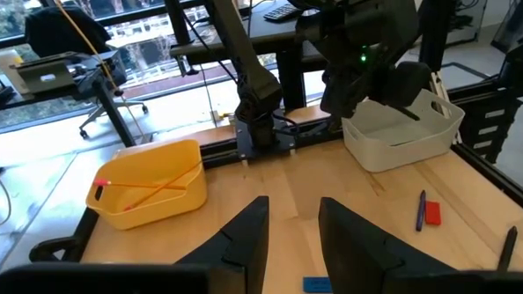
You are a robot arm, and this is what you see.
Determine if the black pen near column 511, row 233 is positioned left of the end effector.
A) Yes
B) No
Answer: B)
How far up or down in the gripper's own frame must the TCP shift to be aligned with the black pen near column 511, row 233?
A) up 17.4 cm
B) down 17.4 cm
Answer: B)
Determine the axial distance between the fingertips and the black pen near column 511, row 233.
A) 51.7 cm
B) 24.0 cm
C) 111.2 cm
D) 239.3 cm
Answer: B)
